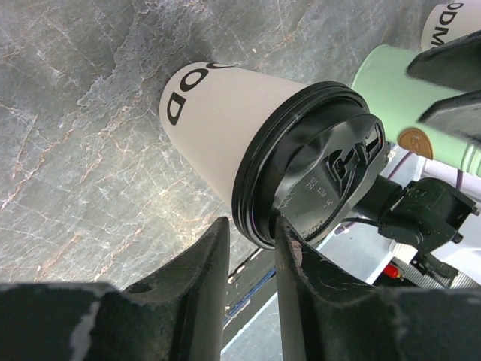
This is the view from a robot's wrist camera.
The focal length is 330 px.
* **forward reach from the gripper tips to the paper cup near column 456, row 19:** 13 in
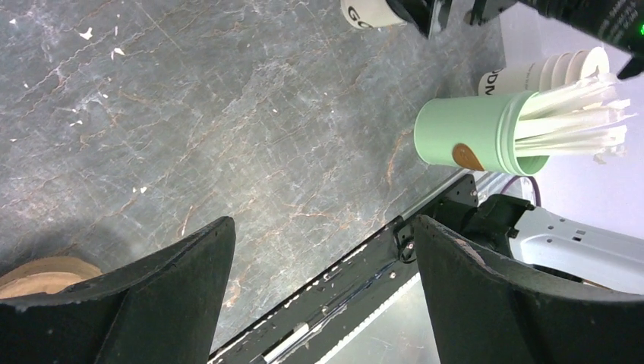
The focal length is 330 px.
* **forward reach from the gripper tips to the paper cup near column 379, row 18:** 12 in
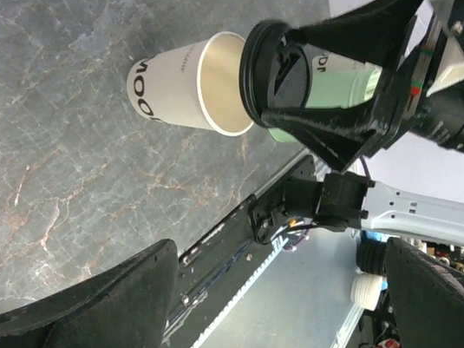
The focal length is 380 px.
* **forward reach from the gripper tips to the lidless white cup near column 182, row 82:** 8 in
